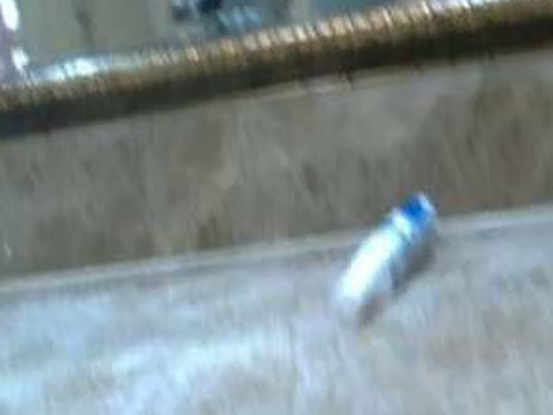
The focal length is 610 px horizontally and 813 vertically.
[INFO] depth reading for the surface at (206, 305): 61.9 cm.
[INFO] the surface at (200, 208) z distance from camera: 71.6 cm.
[INFO] depth reading for the surface at (441, 43): 61.2 cm.
[INFO] the surface at (256, 55) depth value: 65.9 cm.
[INFO] the surface at (83, 163) depth from viewpoint: 74.5 cm.
